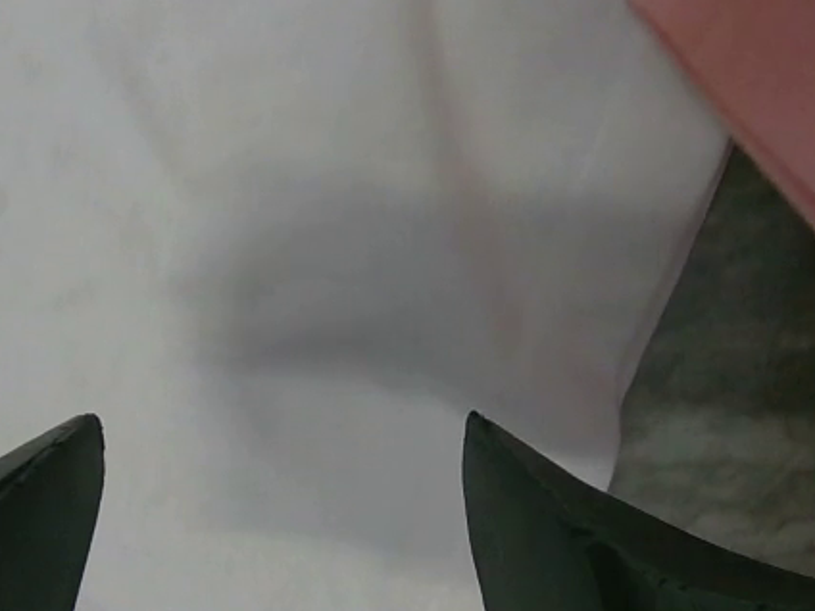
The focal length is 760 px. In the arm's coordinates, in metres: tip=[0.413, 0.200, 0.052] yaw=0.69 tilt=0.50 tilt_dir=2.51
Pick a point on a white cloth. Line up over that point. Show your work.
White cloth: pixel (35, 154)
Where the gripper would land: (303, 367)
Offset right in the picture ≈ -0.059 m
Offset up in the picture ≈ 0.049 m
Picture right, in the arm's axes = (cos(yaw), sin(yaw)) = (cos(0.69), sin(0.69)) = (0.771, 0.637)
Picture up, in the arm's axes = (-sin(yaw), cos(yaw)) = (-0.637, 0.771)
Move = offset right × picture right + offset up × picture up = -0.059 × (0.771, 0.637) + 0.049 × (-0.637, 0.771) = (-0.077, 0.000) m
New position = tip + move = (0.413, 0.200) + (-0.077, 0.000) = (0.336, 0.200) m
Distance to move = √((-0.077)² + 0.000²) = 0.077 m
Lined up before the move (within 0.02 m)? 0.077 ≥ 0.02, so no
